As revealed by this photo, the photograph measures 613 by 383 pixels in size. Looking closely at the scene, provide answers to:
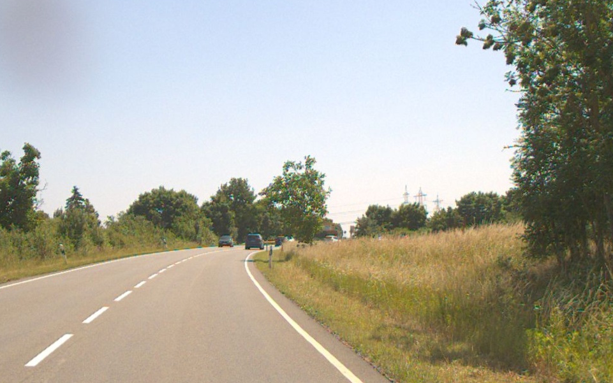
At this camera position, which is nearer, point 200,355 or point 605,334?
point 605,334

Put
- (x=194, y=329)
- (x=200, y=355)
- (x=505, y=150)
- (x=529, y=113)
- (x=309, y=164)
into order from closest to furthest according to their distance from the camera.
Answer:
(x=200, y=355)
(x=194, y=329)
(x=529, y=113)
(x=505, y=150)
(x=309, y=164)

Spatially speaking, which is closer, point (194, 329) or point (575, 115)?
point (194, 329)

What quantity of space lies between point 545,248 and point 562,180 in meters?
2.11

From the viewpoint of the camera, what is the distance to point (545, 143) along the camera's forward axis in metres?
21.9

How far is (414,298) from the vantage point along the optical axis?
22.6 meters

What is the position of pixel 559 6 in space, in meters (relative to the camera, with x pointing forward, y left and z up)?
(17.46, -4.13, 2.89)

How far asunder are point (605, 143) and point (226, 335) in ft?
24.1

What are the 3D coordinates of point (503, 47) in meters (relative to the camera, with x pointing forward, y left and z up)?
(21.05, -3.90, 2.73)

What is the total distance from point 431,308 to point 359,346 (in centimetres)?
437

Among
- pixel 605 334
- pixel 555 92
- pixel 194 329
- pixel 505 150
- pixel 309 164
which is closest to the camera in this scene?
pixel 605 334

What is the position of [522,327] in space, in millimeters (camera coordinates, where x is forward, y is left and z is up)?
(15581, -3202, -1936)

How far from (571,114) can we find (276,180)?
44999 mm

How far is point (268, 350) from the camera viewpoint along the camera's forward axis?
13636 mm

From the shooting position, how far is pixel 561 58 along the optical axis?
19.3m

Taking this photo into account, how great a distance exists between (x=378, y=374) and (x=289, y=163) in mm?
52677

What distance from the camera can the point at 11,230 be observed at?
53.8 meters

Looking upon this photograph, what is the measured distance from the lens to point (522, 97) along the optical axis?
66.0 ft

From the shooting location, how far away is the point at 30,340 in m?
14.1

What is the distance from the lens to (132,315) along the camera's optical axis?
745 inches

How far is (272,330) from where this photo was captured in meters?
16.4

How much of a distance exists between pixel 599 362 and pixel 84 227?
54700 millimetres

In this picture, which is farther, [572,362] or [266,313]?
[266,313]
